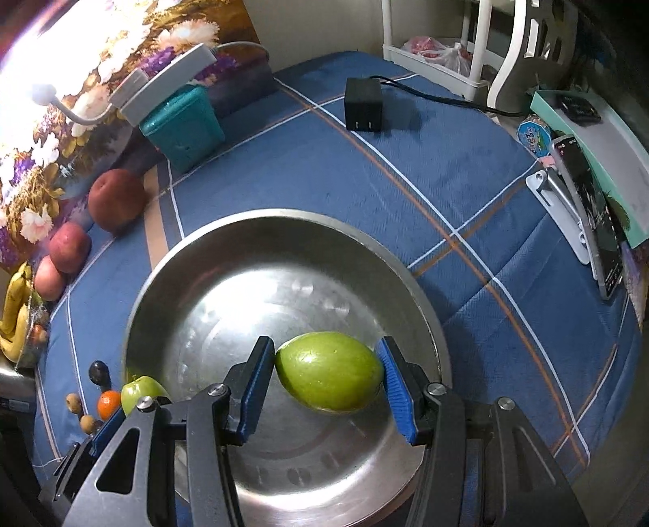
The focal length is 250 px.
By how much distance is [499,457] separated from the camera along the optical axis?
43 millimetres

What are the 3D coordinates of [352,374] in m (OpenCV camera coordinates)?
(0.012, 0.039, 0.094)

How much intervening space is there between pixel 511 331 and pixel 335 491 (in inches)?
6.74

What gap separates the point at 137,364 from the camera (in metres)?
0.152

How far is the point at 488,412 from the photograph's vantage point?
6.3cm

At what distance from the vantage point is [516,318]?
147 mm

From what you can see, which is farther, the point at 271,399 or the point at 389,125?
the point at 389,125

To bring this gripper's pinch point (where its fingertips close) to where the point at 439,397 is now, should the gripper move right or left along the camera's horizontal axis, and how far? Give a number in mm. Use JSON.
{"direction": "right", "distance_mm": 37}

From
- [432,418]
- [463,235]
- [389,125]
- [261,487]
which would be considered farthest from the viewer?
[389,125]

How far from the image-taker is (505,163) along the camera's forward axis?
195 millimetres

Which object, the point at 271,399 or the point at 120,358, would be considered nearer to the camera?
the point at 271,399

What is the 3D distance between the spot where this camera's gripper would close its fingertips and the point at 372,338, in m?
0.044

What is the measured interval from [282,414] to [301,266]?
0.106m

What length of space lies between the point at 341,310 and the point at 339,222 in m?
0.059

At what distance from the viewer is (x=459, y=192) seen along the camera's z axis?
0.189 metres

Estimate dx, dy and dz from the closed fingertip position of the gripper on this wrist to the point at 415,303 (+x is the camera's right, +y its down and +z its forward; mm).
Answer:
(51, -23, 5)

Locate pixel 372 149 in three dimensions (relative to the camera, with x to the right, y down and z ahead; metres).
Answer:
(0.048, -0.126, 0.217)

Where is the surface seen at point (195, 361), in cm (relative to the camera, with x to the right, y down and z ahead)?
(-10.2, 6.6, 17.2)

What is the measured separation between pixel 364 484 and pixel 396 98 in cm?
39.1

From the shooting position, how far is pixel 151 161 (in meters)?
0.267

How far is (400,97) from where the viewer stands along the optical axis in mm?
248

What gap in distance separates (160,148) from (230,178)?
0.099 m

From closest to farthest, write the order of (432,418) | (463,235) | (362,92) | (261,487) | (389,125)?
(432,418) < (261,487) < (463,235) < (362,92) < (389,125)

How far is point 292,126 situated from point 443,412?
0.959 feet

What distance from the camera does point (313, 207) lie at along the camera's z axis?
20.2 cm

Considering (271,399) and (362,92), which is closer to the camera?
(271,399)

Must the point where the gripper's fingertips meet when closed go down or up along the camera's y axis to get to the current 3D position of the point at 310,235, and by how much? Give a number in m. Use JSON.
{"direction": "up", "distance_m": 0.065}
